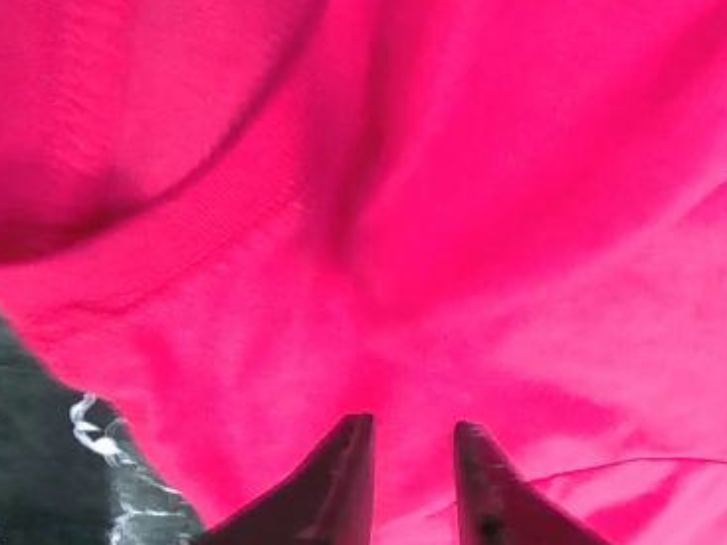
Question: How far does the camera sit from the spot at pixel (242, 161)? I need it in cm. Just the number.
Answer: 16.7

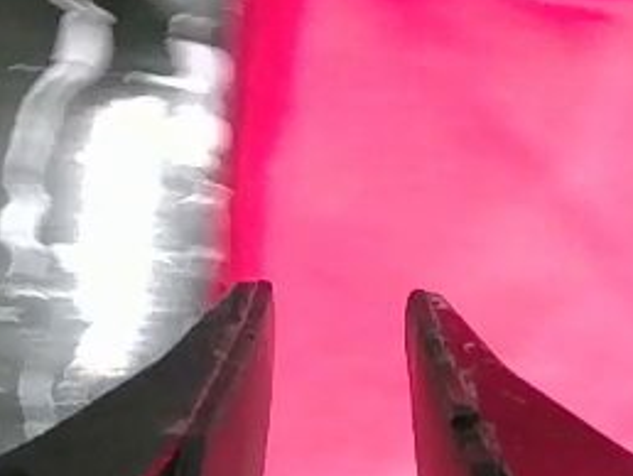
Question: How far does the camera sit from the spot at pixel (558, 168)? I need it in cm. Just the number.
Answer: 22.7

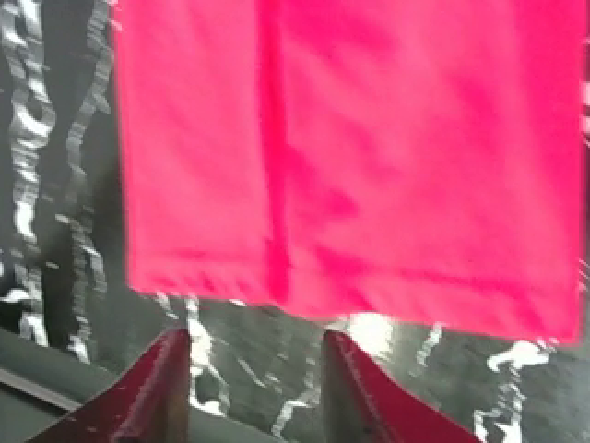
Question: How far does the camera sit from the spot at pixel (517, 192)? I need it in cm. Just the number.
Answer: 27.5

